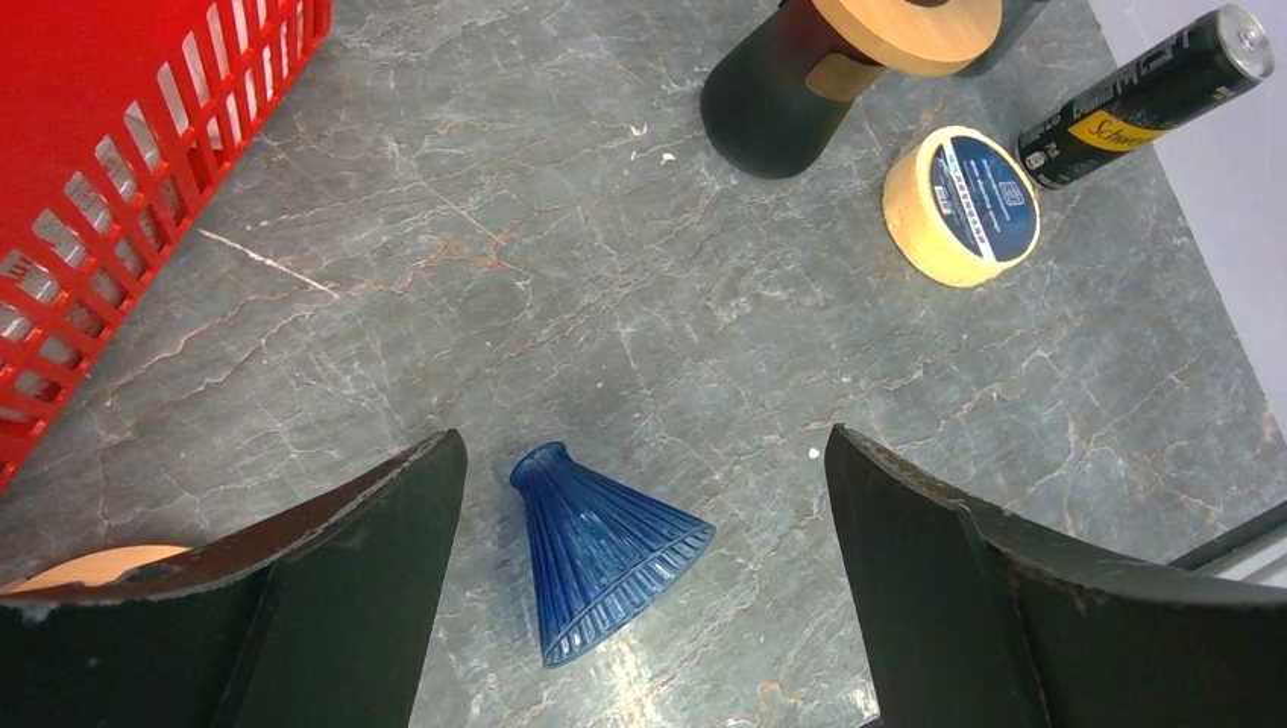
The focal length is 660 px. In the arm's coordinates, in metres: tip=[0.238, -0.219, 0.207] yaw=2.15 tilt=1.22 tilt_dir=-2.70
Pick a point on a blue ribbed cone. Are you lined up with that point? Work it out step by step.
Blue ribbed cone: at (607, 554)
Spot straight below the gripper: (511, 519)
Gap right in the picture ≈ 0.033 m
Gap up in the picture ≈ -0.018 m
Picture right, in the arm's axes = (cos(yaw), sin(yaw)) = (cos(2.15), sin(2.15)) = (-0.547, 0.837)
Picture up, in the arm's axes = (-sin(yaw), cos(yaw)) = (-0.837, -0.547)
Move = gap right × picture right + gap up × picture up = 0.033 × (-0.547, 0.837) + (-0.018) × (-0.837, -0.547) = (-0.003, 0.037) m
New position = tip + move = (0.238, -0.219) + (-0.003, 0.037) = (0.235, -0.182) m
Distance to move = √((-0.003)² + 0.037²) = 0.037 m
Lined up (within 0.02 m)? 0.037 ≥ 0.02, so no
